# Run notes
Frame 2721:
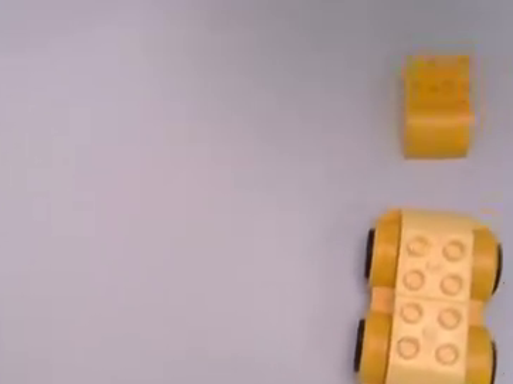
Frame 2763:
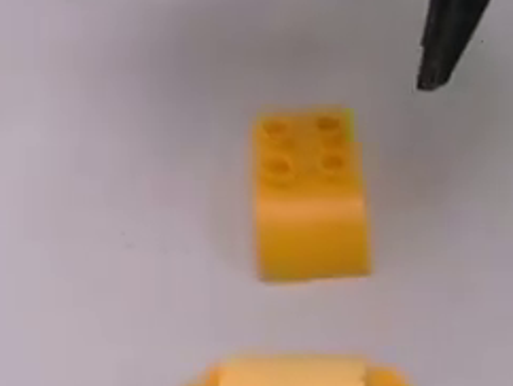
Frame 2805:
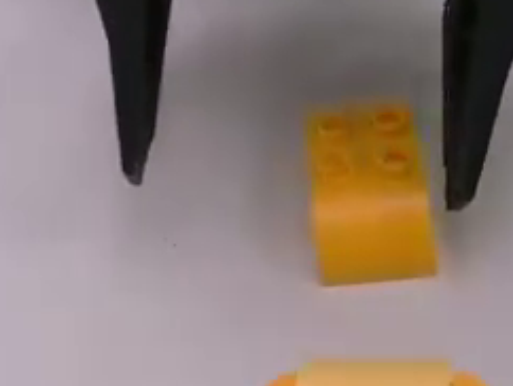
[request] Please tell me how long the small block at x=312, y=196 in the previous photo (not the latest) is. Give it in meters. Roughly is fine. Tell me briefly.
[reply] I'd put the small block at x=312, y=196 in the previous photo (not the latest) at 0.05 meters.
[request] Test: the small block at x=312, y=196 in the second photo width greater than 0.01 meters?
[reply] Yep.
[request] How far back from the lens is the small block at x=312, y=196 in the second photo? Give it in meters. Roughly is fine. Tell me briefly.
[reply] Depth: 0.24 meters.
